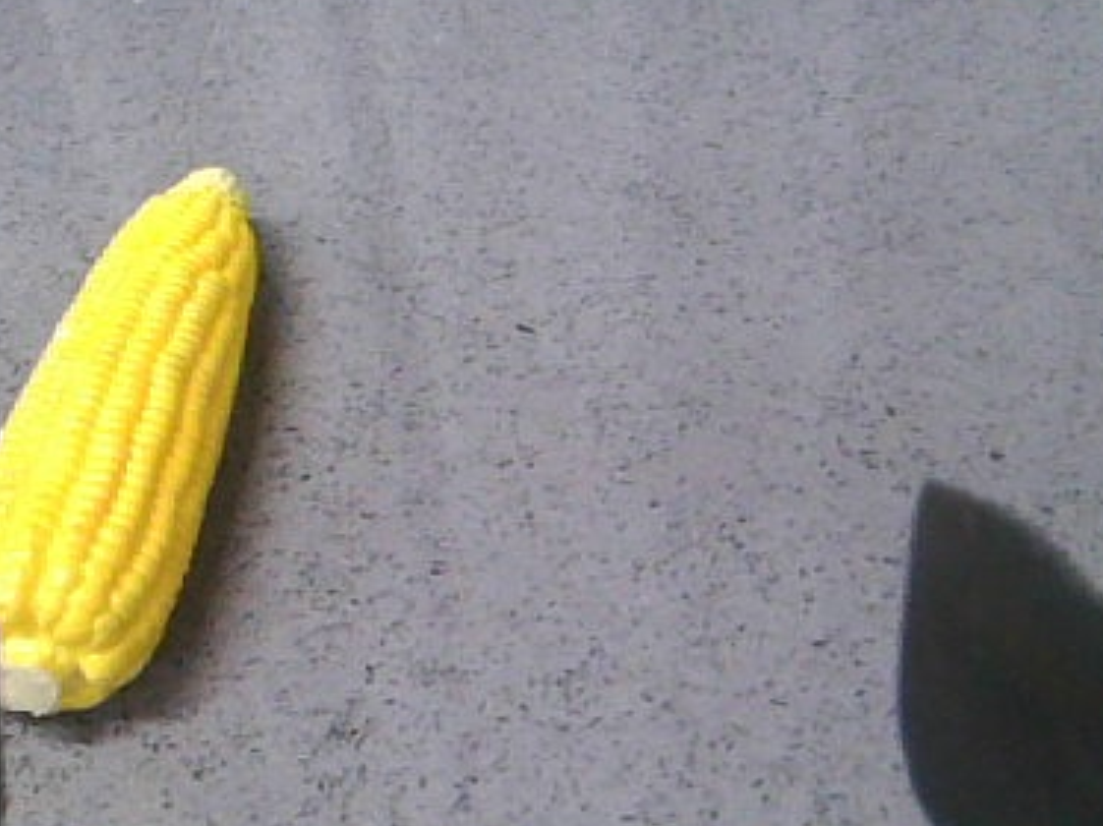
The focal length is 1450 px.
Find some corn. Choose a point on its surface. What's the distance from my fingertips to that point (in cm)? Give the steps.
Where the fingertips would meet: at (467, 656), depth ≈ 11.7 cm
Corn: at (75, 529), depth ≈ 30.6 cm
Ahead = object depth - fingertip depth = 30.6 - 11.7 = 18.9 cm
Right of the fingertips ≈ -7.8 cm
Down from the fingertips ≈ 2.5 cm
Total distance = √(ahead² + right² + down²) = √(18.9² + (-7.8)² + 2.5²) = 20.6 cm
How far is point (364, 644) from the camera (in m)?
0.33
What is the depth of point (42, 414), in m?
0.33
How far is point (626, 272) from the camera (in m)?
0.42
